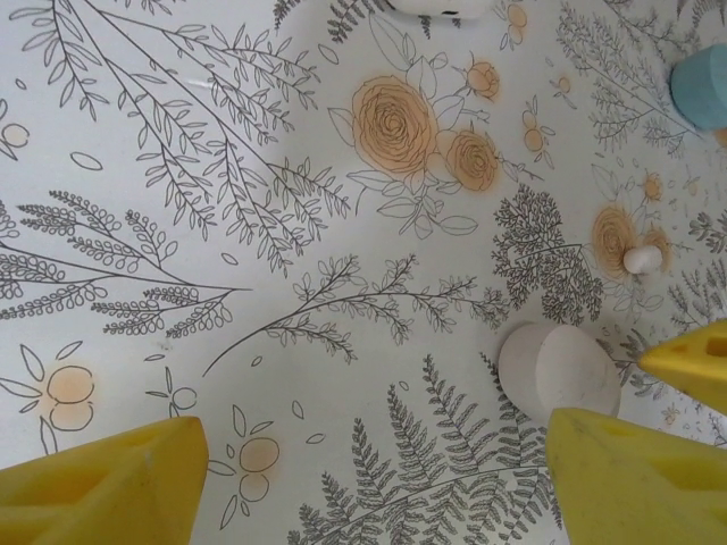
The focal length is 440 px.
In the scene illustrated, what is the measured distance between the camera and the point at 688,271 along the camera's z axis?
0.918 feet

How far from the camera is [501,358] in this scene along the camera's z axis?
0.632ft

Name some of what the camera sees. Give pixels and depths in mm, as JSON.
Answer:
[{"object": "earbud", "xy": [642, 259], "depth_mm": 235}]

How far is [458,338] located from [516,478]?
71 mm

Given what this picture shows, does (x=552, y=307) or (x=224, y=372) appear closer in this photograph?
(x=224, y=372)

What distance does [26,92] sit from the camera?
117 mm

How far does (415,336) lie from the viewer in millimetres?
174

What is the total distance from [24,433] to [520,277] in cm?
18.8

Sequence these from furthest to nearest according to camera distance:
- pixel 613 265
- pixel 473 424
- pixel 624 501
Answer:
1. pixel 613 265
2. pixel 473 424
3. pixel 624 501

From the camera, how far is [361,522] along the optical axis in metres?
0.158

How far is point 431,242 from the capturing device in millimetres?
180

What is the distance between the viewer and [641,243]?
255mm

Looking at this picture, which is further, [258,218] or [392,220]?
[392,220]

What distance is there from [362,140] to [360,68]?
2.8cm

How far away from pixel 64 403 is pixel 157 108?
8.8cm

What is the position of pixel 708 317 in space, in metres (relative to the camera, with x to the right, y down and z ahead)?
(0.225, 0.029, 0.289)

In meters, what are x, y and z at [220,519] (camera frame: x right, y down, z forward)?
(-0.045, 0.076, 0.135)

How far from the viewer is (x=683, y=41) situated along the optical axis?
294mm
